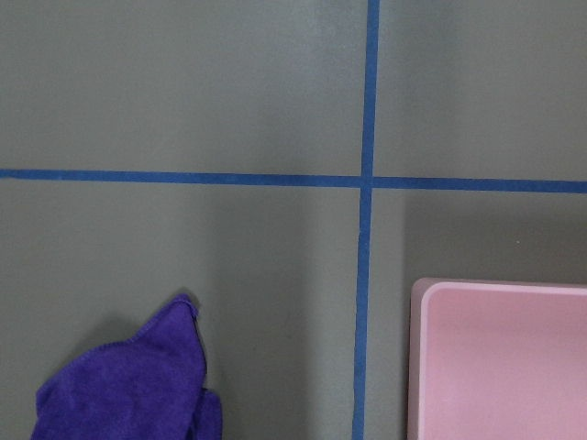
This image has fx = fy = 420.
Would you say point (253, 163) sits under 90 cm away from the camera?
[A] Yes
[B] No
[A] Yes
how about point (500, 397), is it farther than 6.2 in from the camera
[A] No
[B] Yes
[B] Yes
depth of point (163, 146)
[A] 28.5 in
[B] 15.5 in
[B] 15.5 in
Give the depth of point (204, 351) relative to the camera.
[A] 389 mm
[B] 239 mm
[A] 389 mm
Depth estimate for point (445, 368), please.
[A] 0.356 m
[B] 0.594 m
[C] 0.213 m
[A] 0.356 m
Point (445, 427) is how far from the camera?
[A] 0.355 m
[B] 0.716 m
[A] 0.355 m
